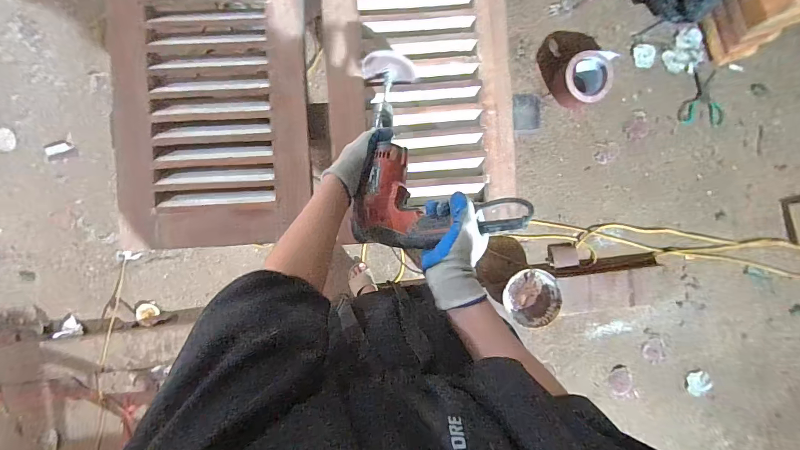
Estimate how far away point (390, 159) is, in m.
0.488
